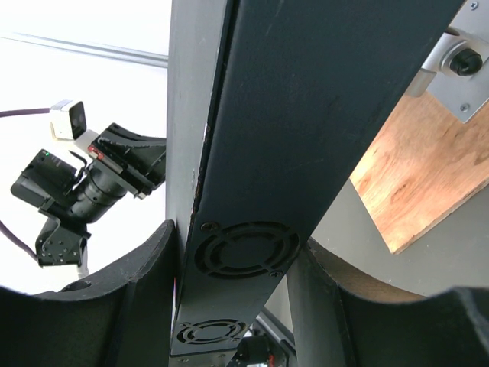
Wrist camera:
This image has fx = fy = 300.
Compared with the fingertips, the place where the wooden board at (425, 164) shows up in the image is higher.
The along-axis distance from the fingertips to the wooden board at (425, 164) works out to 16.8 cm.
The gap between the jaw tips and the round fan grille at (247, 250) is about 4.7 cm.
